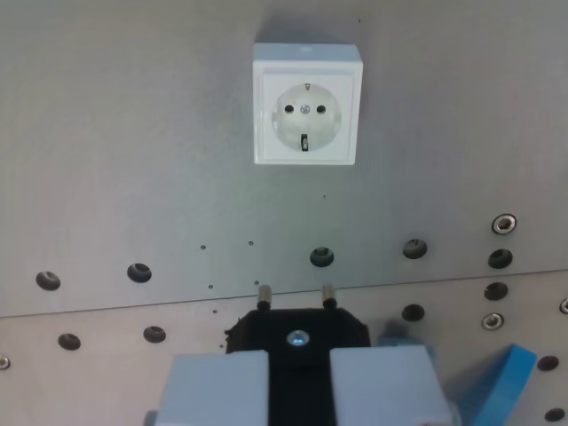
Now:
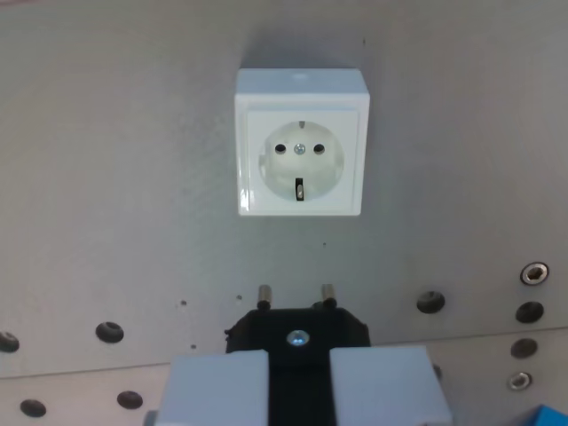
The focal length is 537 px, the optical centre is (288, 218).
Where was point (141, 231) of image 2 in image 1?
[169, 183]
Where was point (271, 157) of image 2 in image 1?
[281, 116]
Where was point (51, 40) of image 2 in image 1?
[99, 17]
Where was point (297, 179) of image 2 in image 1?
[303, 135]
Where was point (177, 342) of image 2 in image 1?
[197, 282]
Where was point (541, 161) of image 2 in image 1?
[508, 125]
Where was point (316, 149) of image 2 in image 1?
[318, 110]
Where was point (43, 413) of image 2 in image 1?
[78, 346]
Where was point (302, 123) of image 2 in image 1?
[307, 86]
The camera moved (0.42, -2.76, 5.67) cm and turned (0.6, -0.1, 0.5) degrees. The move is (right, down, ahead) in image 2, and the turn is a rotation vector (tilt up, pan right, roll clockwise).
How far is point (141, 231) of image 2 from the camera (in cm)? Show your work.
Match in image 1: (169, 183)
Lens distortion: small
With the camera's turn undone = (169, 183) rotated by (-0.6, 0.1, -0.5) degrees = (170, 190)
Parallax in y = 190 - 231 = -41 px
Pixels from centre = 190 - 218 = -28 px
Depth = (focal length * move down - pixels from centre * move ahead) / parallax = (537 * (-2.76) - (-28) * 5.67) / (-41) = (-1482.12 - (-158.76)) / (-41) = -1323.36 / (-41) = 32.3 cm
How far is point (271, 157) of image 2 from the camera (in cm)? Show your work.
Match in image 1: (281, 116)
Lens distortion: small
With the camera's turn undone = (281, 116) rotated by (-0.6, 0.1, -0.5) degrees = (281, 122)
Parallax in y = 122 - 157 = -35 px
Pixels from centre = 122 - 218 = -96 px
Depth = (focal length * move down - pixels from centre * move ahead) / parallax = (537 * (-2.76) - (-96) * 5.67) / (-35) = (-1482.12 - (-544.32)) / (-35) = -937.8 / (-35) = 26.8 cm
